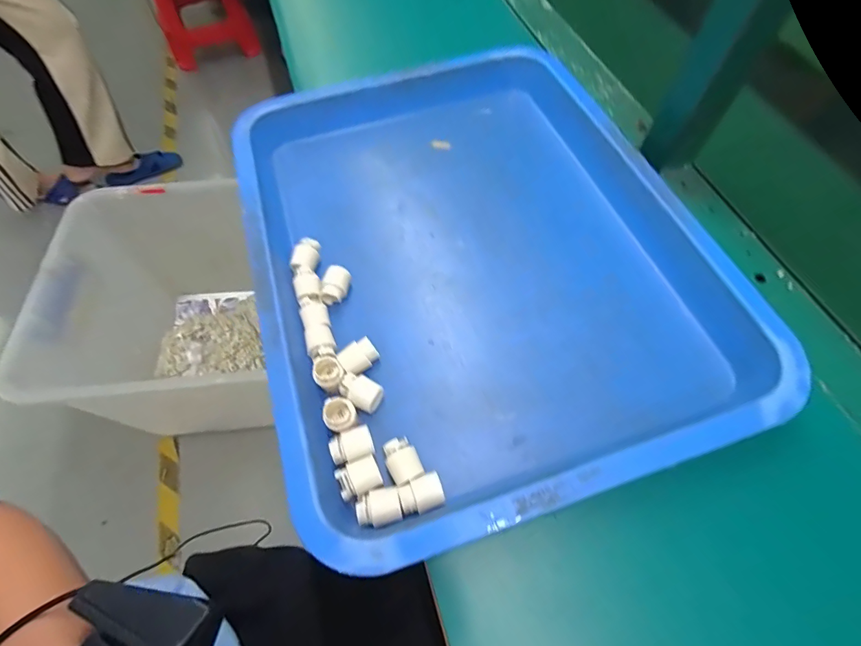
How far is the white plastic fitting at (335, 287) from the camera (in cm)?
34.4
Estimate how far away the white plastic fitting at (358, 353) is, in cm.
31.4
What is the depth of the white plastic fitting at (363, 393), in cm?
30.0
